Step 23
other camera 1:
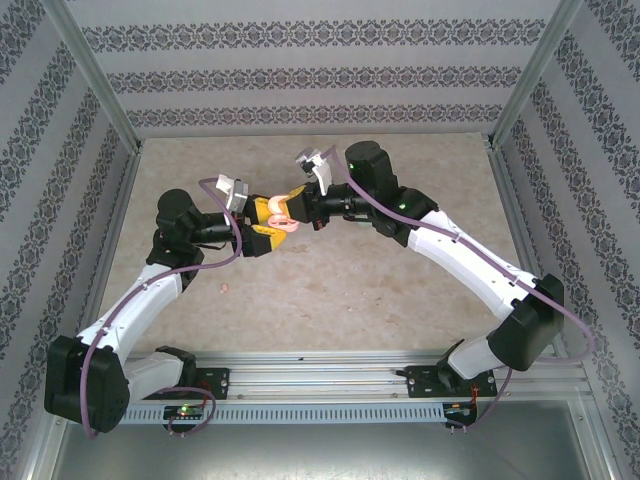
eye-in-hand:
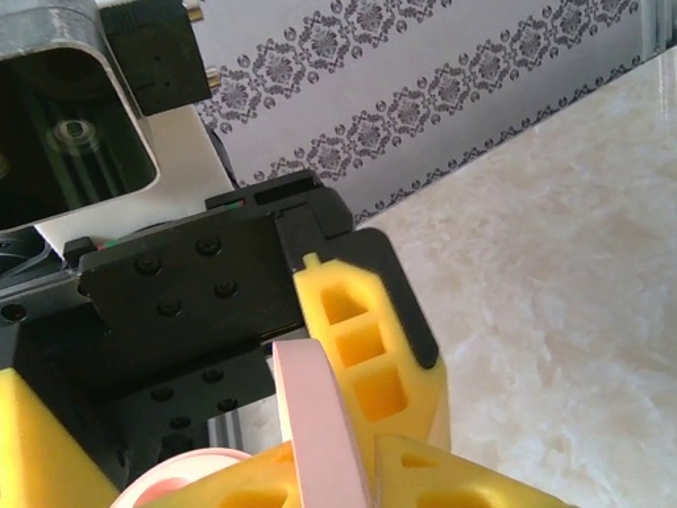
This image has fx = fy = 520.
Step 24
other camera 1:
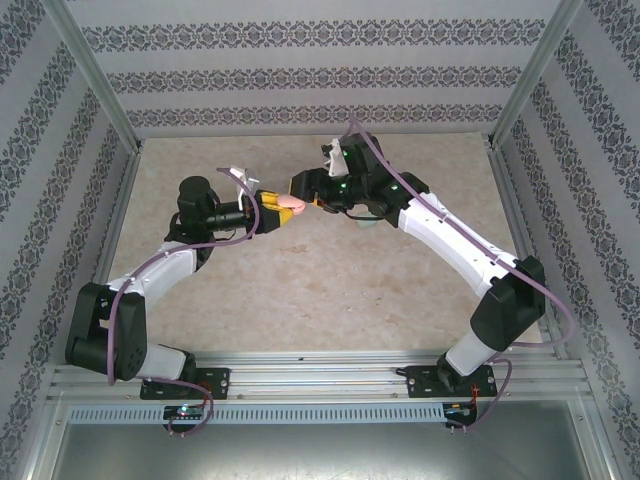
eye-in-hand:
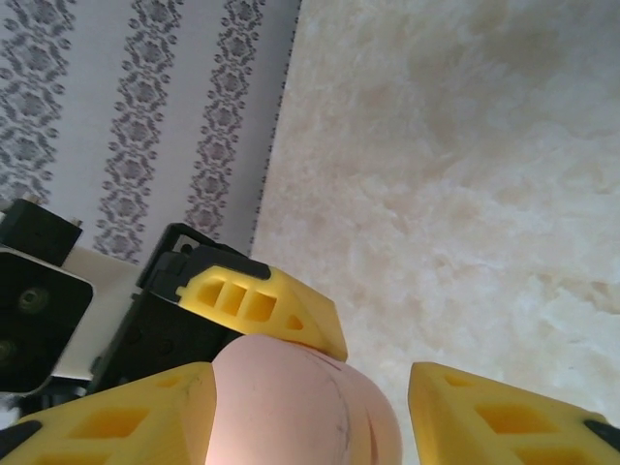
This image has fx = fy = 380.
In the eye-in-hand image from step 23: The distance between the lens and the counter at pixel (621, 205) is 20 inches.
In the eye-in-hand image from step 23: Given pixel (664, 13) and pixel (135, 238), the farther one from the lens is pixel (664, 13).
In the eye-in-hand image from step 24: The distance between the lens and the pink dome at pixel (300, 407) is 4 inches.
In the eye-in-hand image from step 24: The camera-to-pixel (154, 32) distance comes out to 23 inches.
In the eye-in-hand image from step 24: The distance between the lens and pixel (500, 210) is 13 inches.
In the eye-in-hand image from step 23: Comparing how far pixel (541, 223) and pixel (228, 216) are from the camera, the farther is pixel (541, 223).
